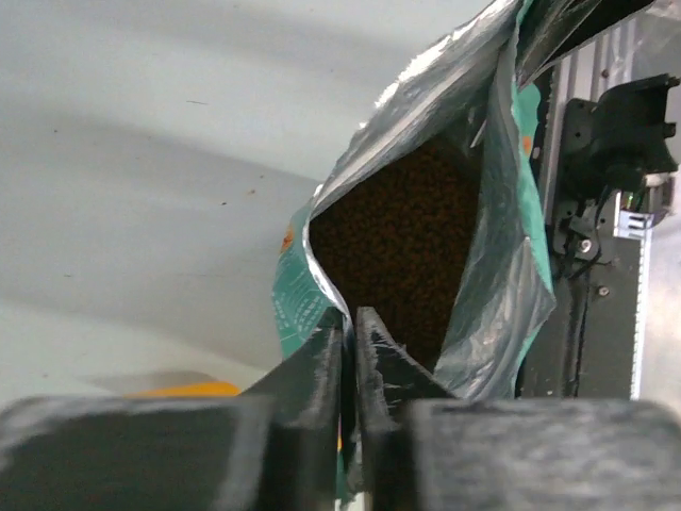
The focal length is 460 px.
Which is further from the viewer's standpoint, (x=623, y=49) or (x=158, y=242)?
(x=623, y=49)

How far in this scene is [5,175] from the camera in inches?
20.51

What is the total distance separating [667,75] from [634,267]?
213 mm

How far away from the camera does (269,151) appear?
1.754 feet

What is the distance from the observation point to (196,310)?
0.494 m

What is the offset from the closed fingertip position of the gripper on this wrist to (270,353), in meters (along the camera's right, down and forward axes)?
(-0.077, 0.085, 0.338)

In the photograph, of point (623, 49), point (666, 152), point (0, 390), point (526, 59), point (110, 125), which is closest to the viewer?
point (526, 59)

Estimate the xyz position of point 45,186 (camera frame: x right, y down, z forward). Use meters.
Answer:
(-0.330, -0.077, 0.519)

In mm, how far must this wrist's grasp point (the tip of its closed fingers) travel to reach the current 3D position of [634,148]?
383

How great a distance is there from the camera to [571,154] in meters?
0.529

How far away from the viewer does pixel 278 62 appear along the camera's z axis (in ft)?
1.836

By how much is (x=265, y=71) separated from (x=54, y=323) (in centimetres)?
36.7

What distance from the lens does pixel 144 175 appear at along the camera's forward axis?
0.525 metres

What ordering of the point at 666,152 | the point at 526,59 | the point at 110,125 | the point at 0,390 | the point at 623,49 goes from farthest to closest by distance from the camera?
1. the point at 623,49
2. the point at 110,125
3. the point at 0,390
4. the point at 666,152
5. the point at 526,59

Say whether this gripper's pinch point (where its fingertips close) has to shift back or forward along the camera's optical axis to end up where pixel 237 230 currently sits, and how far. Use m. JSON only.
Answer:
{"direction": "forward", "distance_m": 0.365}

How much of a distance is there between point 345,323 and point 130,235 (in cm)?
45.1

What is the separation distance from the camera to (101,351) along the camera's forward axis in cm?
48.3

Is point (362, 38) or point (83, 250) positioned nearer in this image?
point (83, 250)

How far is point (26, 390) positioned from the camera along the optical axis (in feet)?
1.554

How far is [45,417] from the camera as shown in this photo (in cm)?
3.4

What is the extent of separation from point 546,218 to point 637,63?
0.255 m

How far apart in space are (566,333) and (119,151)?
1.783ft

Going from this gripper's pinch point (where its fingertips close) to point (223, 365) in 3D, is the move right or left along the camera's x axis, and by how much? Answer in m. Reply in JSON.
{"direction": "left", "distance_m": 0.125}

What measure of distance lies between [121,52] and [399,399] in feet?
2.021

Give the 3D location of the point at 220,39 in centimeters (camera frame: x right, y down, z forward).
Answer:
(-14.7, -26.5, 56.5)

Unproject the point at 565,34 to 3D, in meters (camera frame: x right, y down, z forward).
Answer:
(0.088, -0.087, 0.175)

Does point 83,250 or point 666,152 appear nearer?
point 666,152
